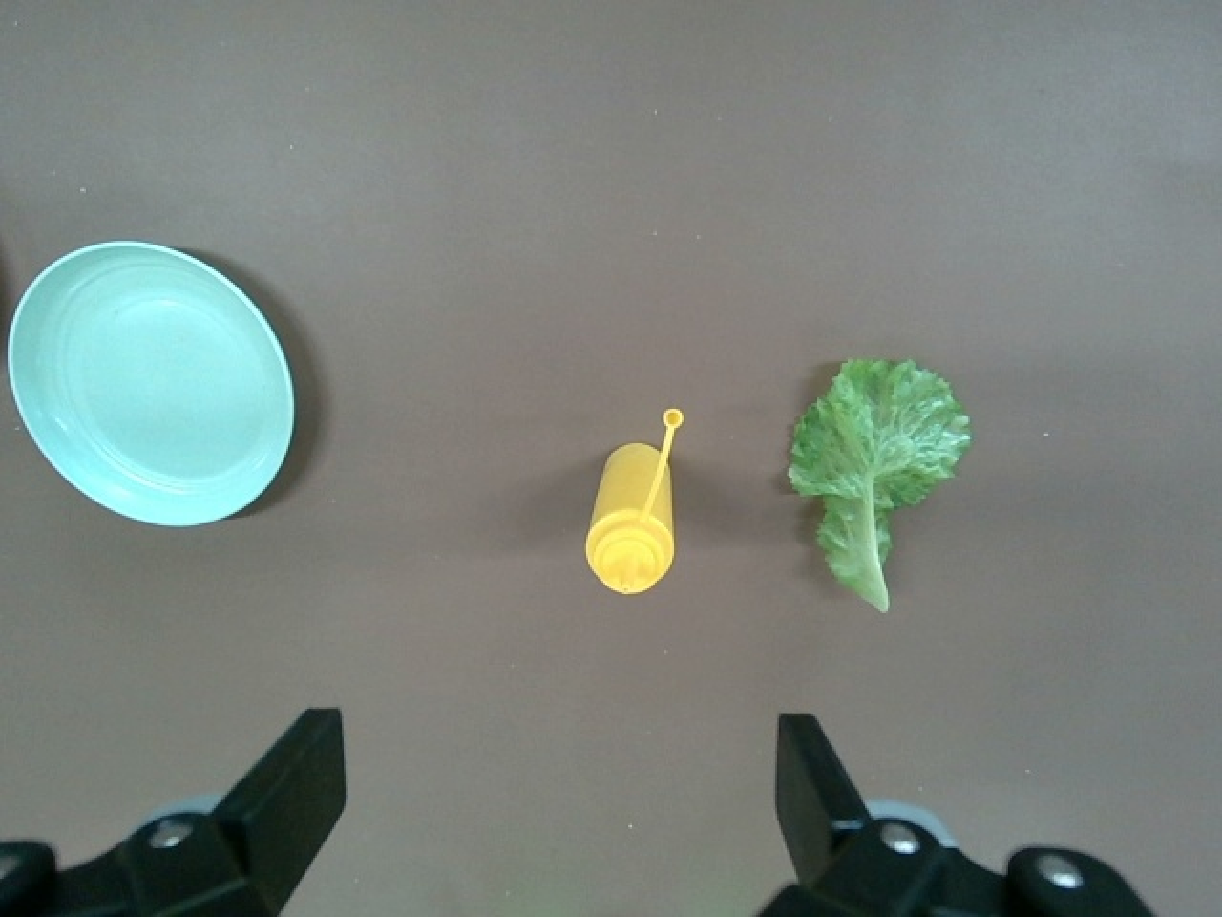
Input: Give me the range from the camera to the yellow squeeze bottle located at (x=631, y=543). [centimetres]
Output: 38.7 cm
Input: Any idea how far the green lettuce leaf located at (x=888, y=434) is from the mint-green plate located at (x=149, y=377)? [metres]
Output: 0.520 m
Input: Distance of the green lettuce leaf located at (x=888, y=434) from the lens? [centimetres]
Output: 50.0 cm
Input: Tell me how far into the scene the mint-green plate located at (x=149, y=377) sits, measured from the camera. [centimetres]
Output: 52.4 cm
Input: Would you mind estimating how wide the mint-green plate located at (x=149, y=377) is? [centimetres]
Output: 19.9 cm
